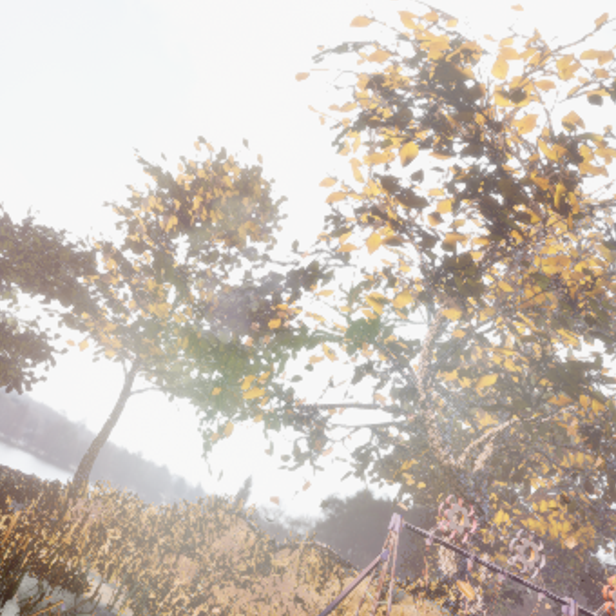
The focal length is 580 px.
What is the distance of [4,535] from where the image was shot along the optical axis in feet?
58.2

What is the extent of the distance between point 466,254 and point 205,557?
17.9m

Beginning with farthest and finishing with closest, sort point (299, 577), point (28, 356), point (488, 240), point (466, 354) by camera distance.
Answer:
point (28, 356)
point (466, 354)
point (299, 577)
point (488, 240)

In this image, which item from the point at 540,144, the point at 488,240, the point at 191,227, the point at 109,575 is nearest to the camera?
the point at 109,575

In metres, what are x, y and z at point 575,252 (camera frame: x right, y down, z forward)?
(14.02, -3.17, 33.23)

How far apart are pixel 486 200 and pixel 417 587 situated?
20.8 m

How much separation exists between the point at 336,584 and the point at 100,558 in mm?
11038

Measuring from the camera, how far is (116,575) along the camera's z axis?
2107 centimetres

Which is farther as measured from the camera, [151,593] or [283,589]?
[283,589]

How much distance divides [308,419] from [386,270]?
1115 cm

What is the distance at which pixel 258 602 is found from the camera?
25.8 metres

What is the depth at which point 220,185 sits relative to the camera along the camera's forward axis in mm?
48055

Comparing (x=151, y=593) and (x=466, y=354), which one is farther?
(x=466, y=354)

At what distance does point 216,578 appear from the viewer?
27.2m

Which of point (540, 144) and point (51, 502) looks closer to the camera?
point (540, 144)

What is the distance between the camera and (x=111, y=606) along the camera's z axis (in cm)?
1642

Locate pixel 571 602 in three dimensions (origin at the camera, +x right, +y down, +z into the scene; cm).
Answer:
(710, 803, 1807)

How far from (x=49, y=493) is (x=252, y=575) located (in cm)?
1062

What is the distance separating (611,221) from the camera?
3203cm

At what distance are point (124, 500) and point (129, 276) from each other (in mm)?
19280

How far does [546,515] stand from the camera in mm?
56828

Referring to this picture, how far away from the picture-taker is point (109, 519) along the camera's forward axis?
2874 centimetres

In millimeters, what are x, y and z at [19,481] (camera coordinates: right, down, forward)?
(-16182, 9554, 31300)
